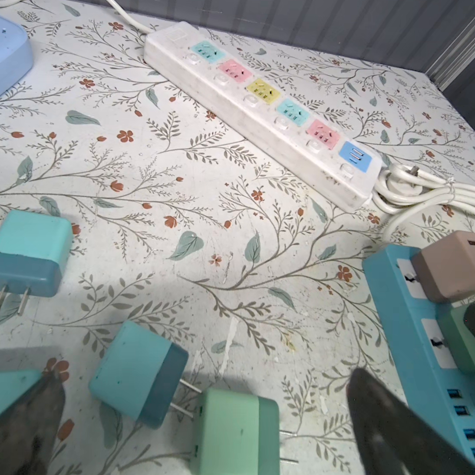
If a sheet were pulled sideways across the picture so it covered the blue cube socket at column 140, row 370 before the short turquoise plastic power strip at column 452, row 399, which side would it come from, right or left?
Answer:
left
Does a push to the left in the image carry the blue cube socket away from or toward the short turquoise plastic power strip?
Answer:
away from
